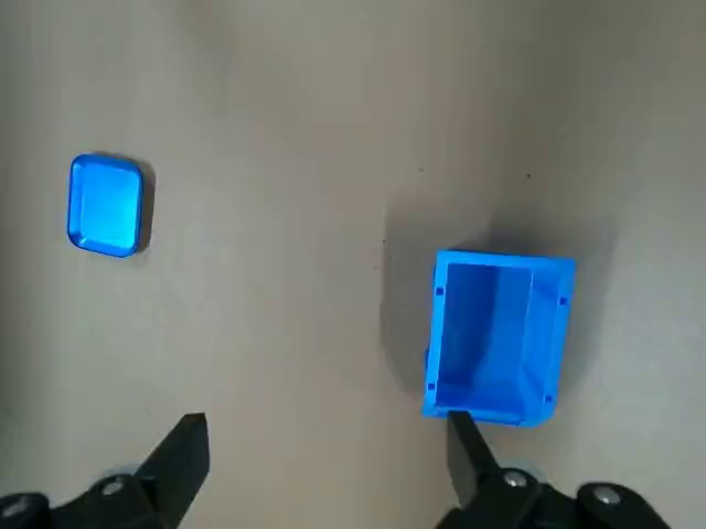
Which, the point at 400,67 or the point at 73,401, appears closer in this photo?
the point at 400,67

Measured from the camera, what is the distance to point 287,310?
18.81 inches

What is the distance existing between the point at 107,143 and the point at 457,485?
51.2 cm

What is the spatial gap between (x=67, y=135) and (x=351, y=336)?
1.301 feet

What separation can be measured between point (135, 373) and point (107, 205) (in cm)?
20.5

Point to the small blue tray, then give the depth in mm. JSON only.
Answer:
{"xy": [106, 206], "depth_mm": 481}

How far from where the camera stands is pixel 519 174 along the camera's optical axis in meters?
0.42

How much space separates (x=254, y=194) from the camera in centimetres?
46.1

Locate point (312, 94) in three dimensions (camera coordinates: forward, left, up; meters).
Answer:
(0.434, 0.042, 0.176)

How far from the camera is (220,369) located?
0.50 meters

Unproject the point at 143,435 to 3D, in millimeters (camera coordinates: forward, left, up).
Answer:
(537, 266, -215)

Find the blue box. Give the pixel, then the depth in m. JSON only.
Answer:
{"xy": [496, 336], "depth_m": 0.443}

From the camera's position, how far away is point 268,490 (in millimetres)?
521

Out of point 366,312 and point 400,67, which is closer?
point 400,67

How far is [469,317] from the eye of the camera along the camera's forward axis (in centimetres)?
44.3

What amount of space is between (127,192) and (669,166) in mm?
553

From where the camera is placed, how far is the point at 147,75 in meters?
0.46

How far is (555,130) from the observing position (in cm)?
40.4

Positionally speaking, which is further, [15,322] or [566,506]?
[15,322]
